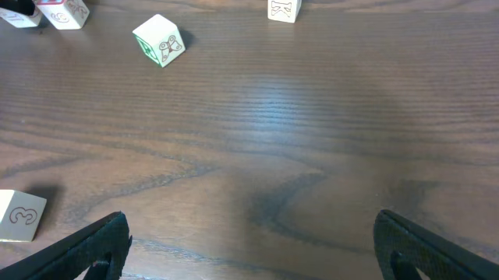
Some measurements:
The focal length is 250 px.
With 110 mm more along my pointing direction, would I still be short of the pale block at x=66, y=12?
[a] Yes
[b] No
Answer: [a]
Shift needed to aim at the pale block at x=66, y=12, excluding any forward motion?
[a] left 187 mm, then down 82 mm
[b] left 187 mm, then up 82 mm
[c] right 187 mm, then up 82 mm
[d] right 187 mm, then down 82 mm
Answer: [b]
